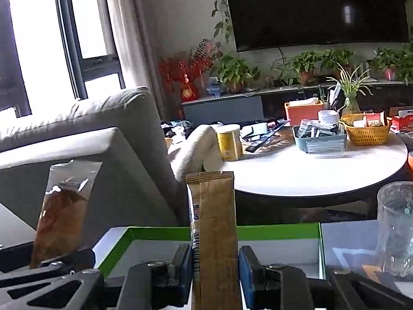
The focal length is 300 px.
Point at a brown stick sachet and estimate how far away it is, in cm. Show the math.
Position in the image: (215, 234)
Edges: (195, 253), (238, 252)
Span in the image = √((238 - 195)² + (253 - 252)²) = 43 px
True span ≈ 1.9 cm
Depth = focal length · true span / span in the image = 300 · 1.9 / 43 = 13.3 cm
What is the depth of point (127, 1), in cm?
207.8
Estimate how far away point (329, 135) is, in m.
0.944
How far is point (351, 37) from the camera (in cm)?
217.5
